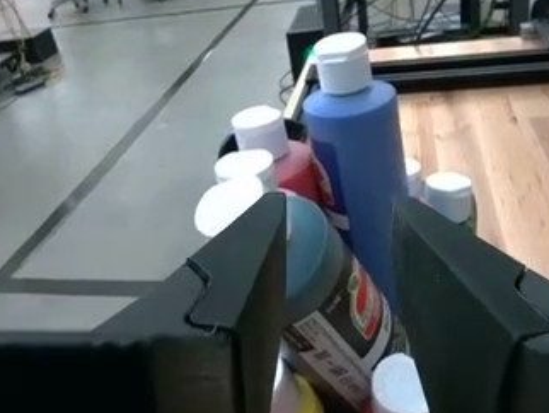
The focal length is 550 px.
[request] is the tall blue bottle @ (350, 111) left of the jaws
[reply] no
[request] How far is the tall blue bottle beyond where the jaws currently end, along the gripper axis?
[reply] roughly 16.6 cm
